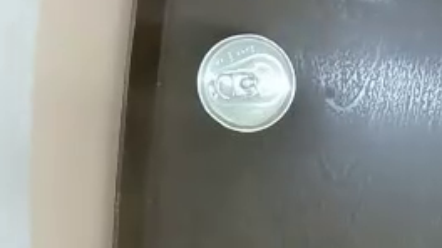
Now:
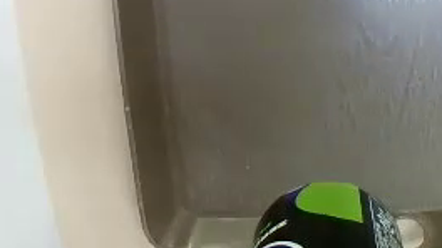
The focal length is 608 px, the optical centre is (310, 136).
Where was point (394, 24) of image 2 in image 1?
[349, 162]
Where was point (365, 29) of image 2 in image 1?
[325, 163]
